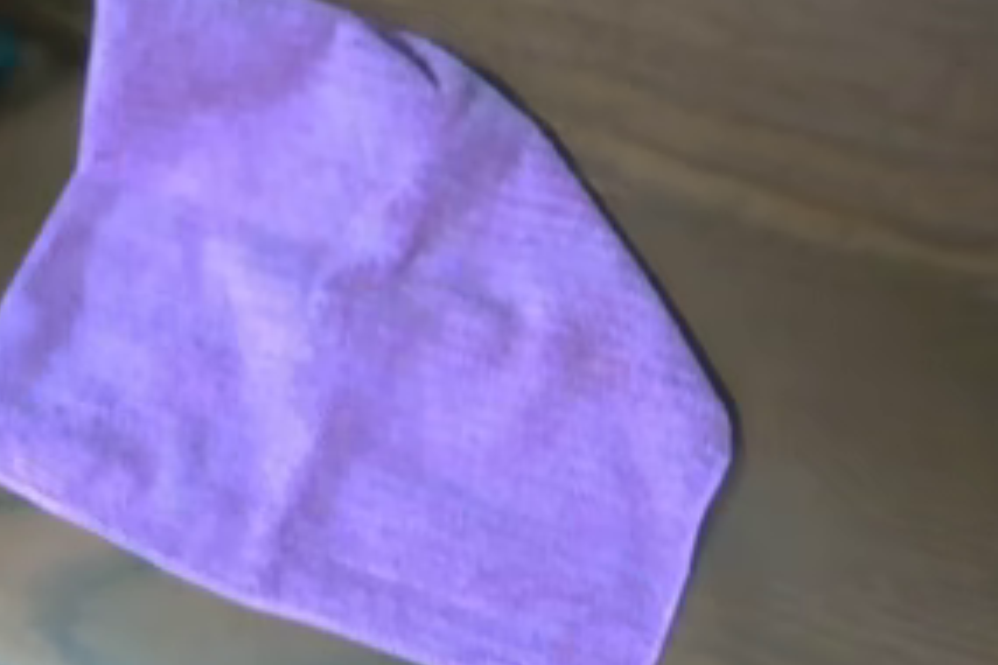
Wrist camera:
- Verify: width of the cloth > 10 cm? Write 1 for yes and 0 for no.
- 1
